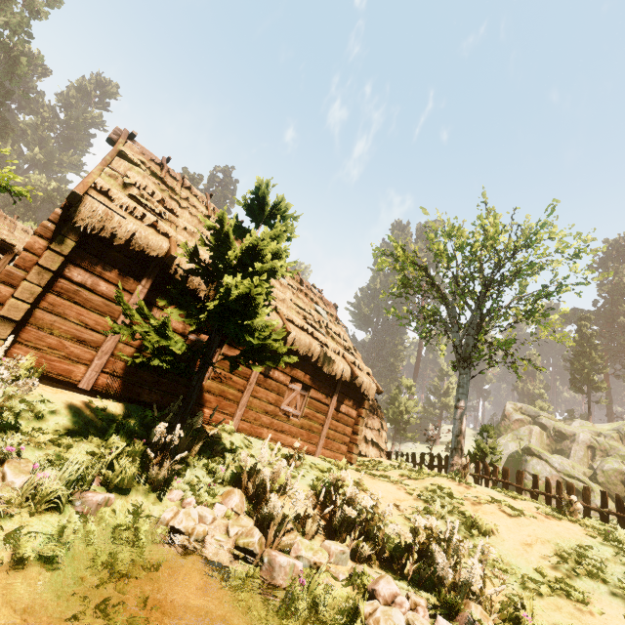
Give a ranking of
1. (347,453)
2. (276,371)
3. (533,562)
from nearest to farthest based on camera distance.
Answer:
(533,562) < (276,371) < (347,453)

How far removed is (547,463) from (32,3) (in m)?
82.7

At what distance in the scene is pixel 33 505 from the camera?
3406mm

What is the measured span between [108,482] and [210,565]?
71.9 inches

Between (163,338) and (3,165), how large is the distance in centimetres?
9884

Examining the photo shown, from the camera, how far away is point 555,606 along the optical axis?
5.83 metres

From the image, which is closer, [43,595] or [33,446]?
[43,595]

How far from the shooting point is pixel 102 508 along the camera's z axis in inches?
159

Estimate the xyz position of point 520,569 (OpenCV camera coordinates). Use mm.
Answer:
(4454, 5523, 6707)

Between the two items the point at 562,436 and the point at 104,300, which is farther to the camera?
the point at 562,436

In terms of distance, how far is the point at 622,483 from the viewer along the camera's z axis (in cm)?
2658

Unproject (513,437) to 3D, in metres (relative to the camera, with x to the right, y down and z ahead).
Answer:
(25.65, 15.91, 39.94)

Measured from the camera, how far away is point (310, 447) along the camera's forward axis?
37.5 ft

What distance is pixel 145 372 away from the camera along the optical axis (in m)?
7.55

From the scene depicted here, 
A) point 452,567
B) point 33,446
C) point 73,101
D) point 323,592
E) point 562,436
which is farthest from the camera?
point 73,101

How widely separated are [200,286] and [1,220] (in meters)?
24.5

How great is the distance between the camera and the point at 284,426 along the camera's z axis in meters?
10.6

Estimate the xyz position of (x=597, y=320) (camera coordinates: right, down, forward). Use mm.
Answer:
(55396, 1615, 60812)

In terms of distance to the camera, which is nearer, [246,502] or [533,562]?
[246,502]

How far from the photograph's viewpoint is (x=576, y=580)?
651 centimetres

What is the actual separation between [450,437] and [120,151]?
78.0 metres

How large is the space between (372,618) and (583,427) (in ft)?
163

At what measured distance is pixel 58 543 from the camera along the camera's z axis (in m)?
3.25
